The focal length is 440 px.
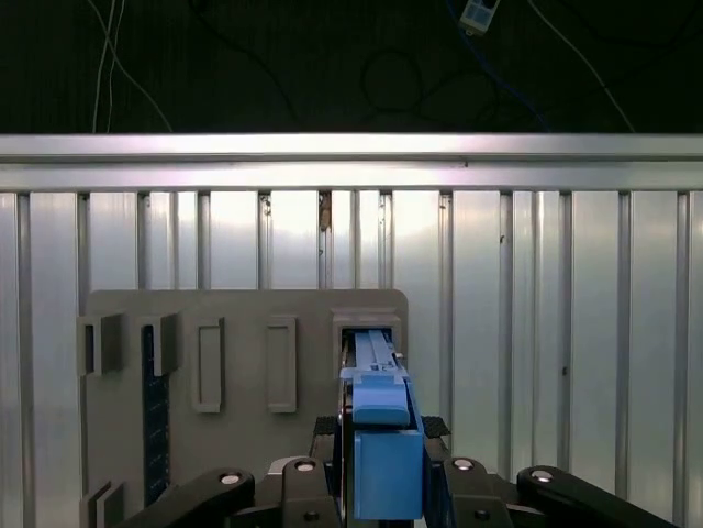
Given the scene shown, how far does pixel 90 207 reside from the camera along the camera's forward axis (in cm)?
28.5

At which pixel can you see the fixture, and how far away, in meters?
[242, 330], 0.278 meters

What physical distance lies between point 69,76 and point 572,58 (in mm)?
1294

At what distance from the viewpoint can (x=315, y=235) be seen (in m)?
0.287

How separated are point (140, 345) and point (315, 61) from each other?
3.378ft

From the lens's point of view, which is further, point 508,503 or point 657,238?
point 657,238

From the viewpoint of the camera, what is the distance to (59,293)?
0.286 metres

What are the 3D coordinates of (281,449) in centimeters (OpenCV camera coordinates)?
(-4.3, 11.6, 27.9)

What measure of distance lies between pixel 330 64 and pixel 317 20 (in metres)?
0.116

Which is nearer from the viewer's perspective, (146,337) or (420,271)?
(146,337)

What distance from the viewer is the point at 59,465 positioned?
288 millimetres

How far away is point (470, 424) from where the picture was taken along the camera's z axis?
0.289 metres

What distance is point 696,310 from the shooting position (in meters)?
0.289

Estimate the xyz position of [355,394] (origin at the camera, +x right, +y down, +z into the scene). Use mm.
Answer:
(2, 40, 140)

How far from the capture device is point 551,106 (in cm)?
111.0

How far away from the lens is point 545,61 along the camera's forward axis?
3.632ft

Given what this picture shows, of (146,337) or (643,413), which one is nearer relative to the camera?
(146,337)

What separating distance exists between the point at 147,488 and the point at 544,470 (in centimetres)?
23.4
